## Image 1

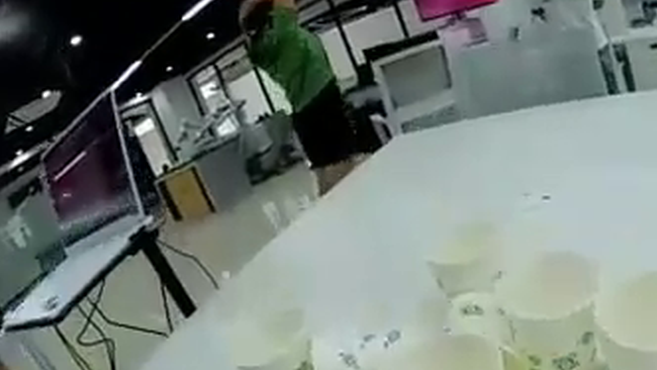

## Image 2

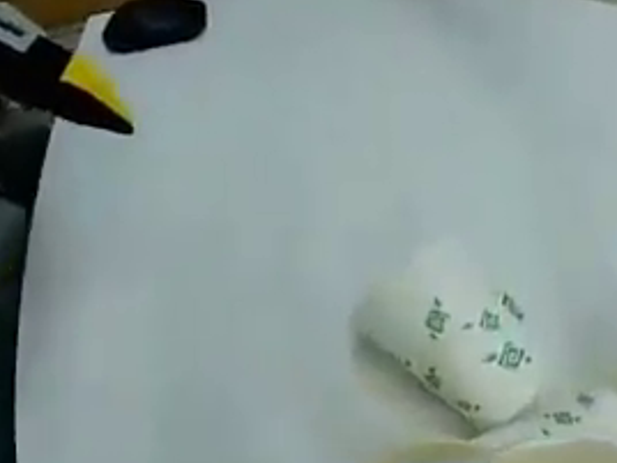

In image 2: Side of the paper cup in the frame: right.
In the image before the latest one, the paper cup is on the right.
